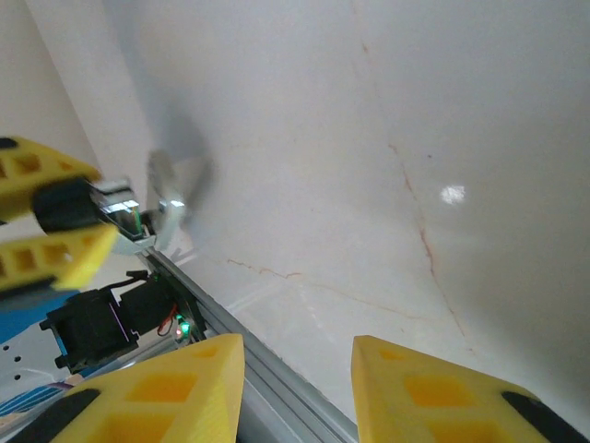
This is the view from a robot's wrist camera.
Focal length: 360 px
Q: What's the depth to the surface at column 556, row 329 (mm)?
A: 75 millimeters.
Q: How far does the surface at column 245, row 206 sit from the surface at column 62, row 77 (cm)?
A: 57.7 centimeters.
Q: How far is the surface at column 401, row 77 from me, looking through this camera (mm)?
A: 80 millimeters.
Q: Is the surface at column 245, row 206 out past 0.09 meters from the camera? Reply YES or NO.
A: YES.
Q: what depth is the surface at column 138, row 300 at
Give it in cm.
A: 45.7 centimeters.
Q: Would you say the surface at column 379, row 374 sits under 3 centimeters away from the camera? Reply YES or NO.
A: NO.
